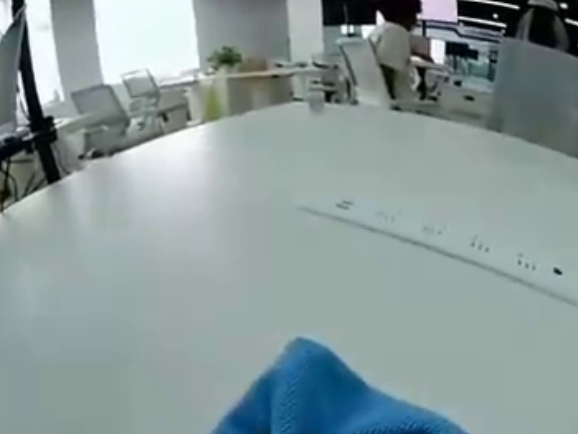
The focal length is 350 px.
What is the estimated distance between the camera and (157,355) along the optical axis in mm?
162

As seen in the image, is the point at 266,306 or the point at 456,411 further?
the point at 266,306

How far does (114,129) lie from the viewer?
2.63 metres

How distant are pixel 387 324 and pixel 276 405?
92mm

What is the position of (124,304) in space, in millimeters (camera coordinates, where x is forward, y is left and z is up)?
(201, 105, -53)

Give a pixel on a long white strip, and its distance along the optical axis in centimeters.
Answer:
[469, 250], 24.5 centimeters

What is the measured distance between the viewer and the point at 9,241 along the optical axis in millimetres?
306

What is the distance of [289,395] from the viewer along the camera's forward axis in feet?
0.36

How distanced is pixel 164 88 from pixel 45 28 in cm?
217.6

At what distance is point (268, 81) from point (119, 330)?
172.63 inches

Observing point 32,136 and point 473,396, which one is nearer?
point 473,396

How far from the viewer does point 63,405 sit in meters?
0.13

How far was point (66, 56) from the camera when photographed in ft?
12.81

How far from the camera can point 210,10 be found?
5.17 meters

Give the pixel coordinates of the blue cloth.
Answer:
(331,419)

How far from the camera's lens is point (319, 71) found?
4043 millimetres

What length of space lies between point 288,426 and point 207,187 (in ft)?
1.00

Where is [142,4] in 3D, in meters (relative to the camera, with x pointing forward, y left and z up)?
(4.407, 2.120, 3.477)

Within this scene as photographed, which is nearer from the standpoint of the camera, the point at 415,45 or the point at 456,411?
the point at 456,411
